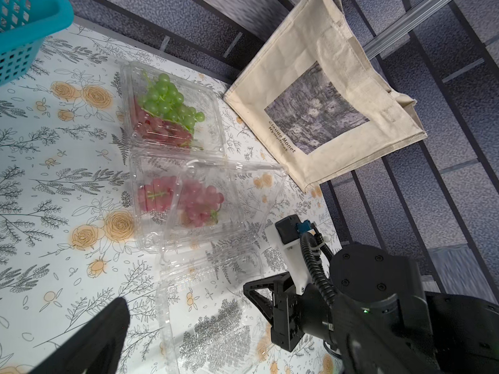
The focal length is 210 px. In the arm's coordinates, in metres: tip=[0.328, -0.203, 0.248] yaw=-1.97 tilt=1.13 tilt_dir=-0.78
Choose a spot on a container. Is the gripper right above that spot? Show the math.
Container: at (7, 16)
Going straight down, the gripper lands at: (109, 311)
Offset right in the image ~ -0.195 m
Offset up in the image ~ 0.280 m
Image right, in the arm's axes = (cos(yaw), sin(yaw)) = (cos(-1.97), sin(-1.97)) = (-0.389, -0.921)
Image up, in the arm's axes = (-sin(yaw), cos(yaw)) = (0.921, -0.389)
Move = offset right * image right + offset up * image up = -0.195 * (-0.389, -0.921) + 0.280 * (0.921, -0.389) = (0.334, 0.071) m
Target = tip + move = (0.328, -0.203) + (0.334, 0.071) = (0.662, -0.132) m
Distance to move = sqrt(0.334**2 + 0.071**2) = 0.341 m
Lined up (within 0.02 m)? 0.341 >= 0.02, so no
